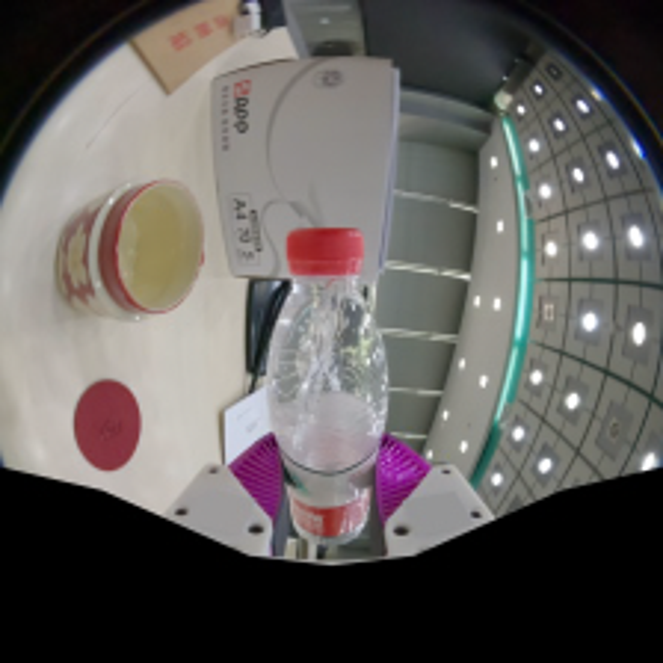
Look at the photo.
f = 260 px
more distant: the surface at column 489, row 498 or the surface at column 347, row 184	The surface at column 489, row 498.
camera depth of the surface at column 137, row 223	9.1 cm.
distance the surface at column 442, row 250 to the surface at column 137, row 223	519.6 cm.
